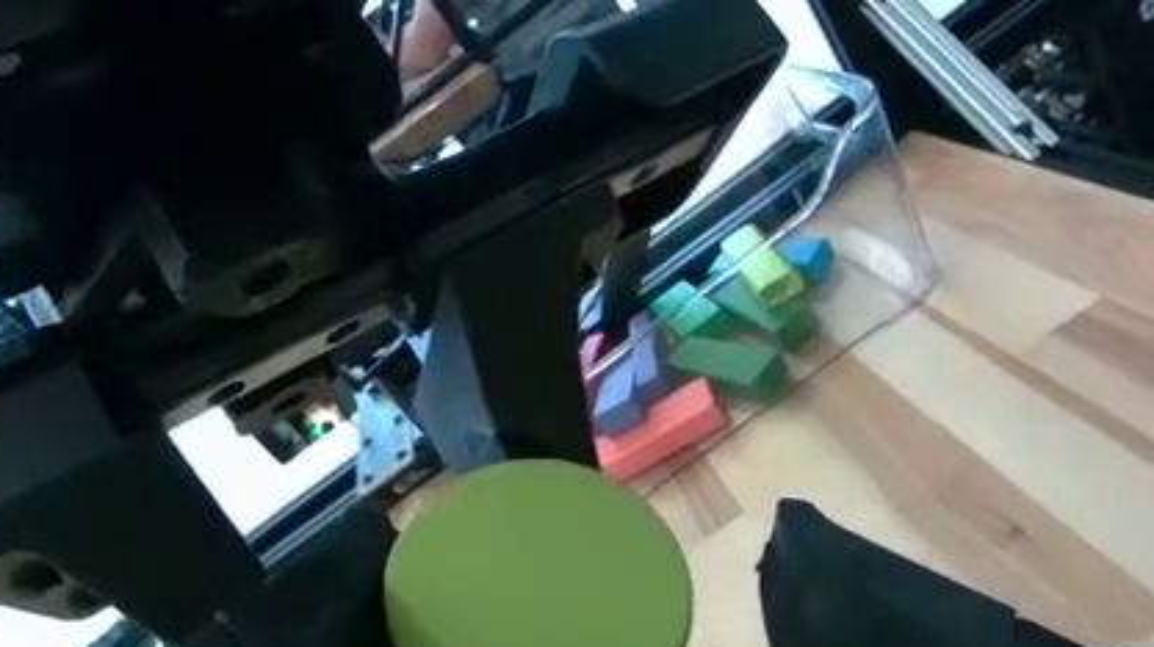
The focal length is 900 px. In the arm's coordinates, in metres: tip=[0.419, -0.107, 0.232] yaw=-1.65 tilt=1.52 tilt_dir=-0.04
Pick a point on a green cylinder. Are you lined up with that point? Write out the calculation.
Green cylinder: pixel (535, 570)
Spot straight below the gripper: (581, 552)
Offset right in the picture ≈ 0.002 m
Offset up in the picture ≈ -0.021 m
Picture right, in the arm's axes = (cos(yaw), sin(yaw)) = (cos(-1.65), sin(-1.65)) = (-0.079, -0.997)
Picture up, in the arm's axes = (-sin(yaw), cos(yaw)) = (0.997, -0.079)
Move = offset right · picture right + offset up · picture up = 0.002 · (-0.079, -0.997) + (-0.021) · (0.997, -0.079) = (-0.021, 0.000) m
Target = tip + move = (0.419, -0.107) + (-0.021, 0.000) = (0.398, -0.107) m
Distance to move = √((-0.021)² + 0.000²) = 0.021 m
Lined up (within 0.02 m)? 0.021 ≥ 0.02, so no
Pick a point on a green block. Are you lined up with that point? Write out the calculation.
Green block: pixel (740, 363)
Spot straight below the gripper: (581, 552)
Offset right in the picture ≈ 0.030 m
Offset up in the picture ≈ 0.350 m
Picture right, in the arm's axes = (cos(yaw), sin(yaw)) = (cos(-1.65), sin(-1.65)) = (-0.079, -0.997)
Picture up, in the arm's axes = (-sin(yaw), cos(yaw)) = (0.997, -0.079)
Move = offset right · picture right + offset up · picture up = 0.030 · (-0.079, -0.997) + 0.350 · (0.997, -0.079) = (0.347, -0.058) m
Target = tip + move = (0.419, -0.107) + (0.347, -0.058) = (0.766, -0.165) m
Distance to move = √(0.347² + (-0.058)²) = 0.352 m
Lined up (within 0.02 m)? 0.352 ≥ 0.02, so no
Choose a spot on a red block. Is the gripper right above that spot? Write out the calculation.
Red block: pixel (690, 418)
Spot straight below the gripper: (581, 552)
Offset right in the picture ≈ -0.005 m (measured in the arm's xy plane; from this camera angle, the point appears right of the landing spot)
Offset up in the picture ≈ 0.333 m
Picture right, in the arm's axes = (cos(yaw), sin(yaw)) = (cos(-1.65), sin(-1.65)) = (-0.079, -0.997)
Picture up, in the arm's axes = (-sin(yaw), cos(yaw)) = (0.997, -0.079)
Move = offset right · picture right + offset up · picture up = -0.005 · (-0.079, -0.997) + 0.333 · (0.997, -0.079) = (0.332, -0.021) m
Target = tip + move = (0.419, -0.107) + (0.332, -0.021) = (0.751, -0.128) m
Distance to move = √(0.332² + (-0.021)²) = 0.333 m
Lined up (within 0.02 m)? 0.333 ≥ 0.02, so no
